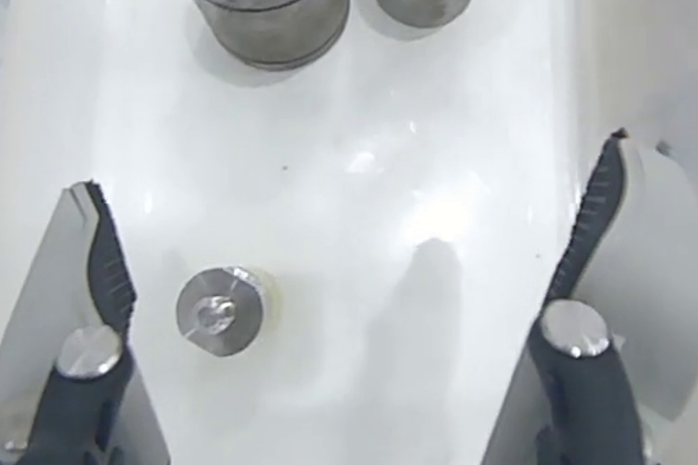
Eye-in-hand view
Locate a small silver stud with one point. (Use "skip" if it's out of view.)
(220,309)

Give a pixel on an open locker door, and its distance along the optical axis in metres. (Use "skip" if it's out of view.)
skip

